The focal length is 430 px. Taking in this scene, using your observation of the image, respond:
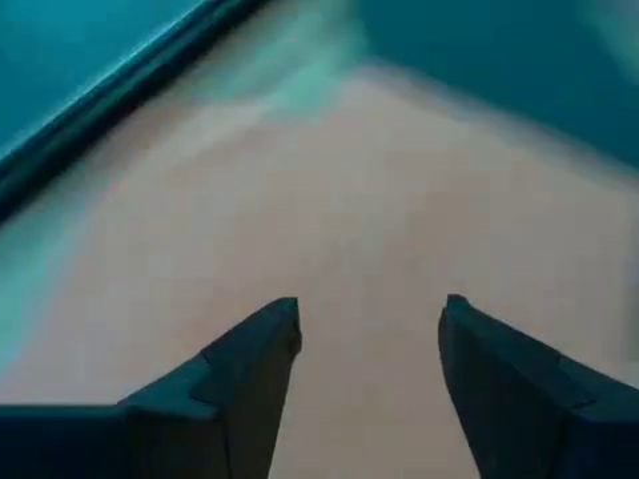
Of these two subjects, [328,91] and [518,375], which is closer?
[518,375]

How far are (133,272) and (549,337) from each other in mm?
258

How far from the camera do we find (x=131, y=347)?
234mm

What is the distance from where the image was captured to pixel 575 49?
0.389 meters

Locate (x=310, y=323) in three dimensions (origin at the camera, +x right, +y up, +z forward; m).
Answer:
(-0.005, -0.049, 0.252)

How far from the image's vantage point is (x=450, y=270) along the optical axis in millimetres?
279

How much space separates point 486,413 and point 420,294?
19.3 centimetres

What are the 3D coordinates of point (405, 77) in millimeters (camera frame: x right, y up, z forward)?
(69, 129, 344)

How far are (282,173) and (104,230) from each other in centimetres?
11.6

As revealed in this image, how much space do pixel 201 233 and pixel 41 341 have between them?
0.102m

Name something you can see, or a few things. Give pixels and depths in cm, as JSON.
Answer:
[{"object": "orange paper", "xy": [358, 200], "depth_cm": 29.1}]

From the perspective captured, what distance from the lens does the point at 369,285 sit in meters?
0.267

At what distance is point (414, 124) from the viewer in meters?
0.325

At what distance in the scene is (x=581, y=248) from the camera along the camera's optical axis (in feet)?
0.989

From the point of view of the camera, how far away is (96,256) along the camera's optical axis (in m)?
0.252

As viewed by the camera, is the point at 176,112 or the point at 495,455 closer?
the point at 495,455

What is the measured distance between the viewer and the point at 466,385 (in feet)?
0.285

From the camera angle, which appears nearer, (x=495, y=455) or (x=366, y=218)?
(x=495, y=455)
